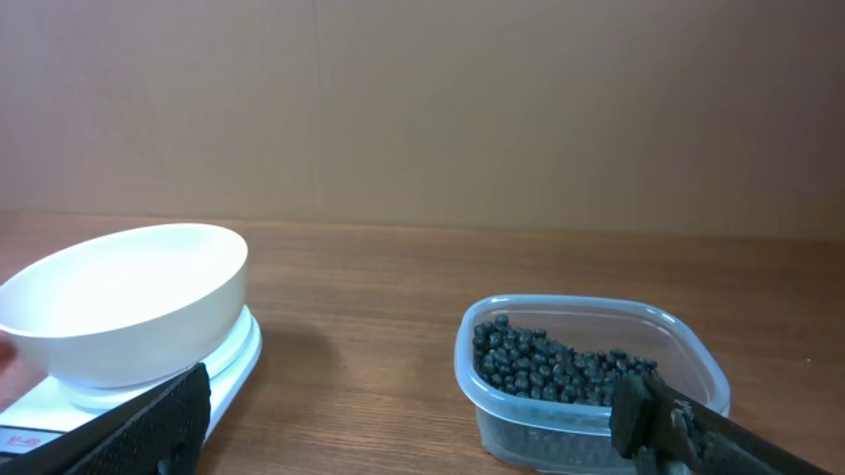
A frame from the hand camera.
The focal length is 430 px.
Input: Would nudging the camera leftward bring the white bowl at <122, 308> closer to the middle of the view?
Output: Yes.
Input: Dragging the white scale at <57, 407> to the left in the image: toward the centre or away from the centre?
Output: Away from the centre.
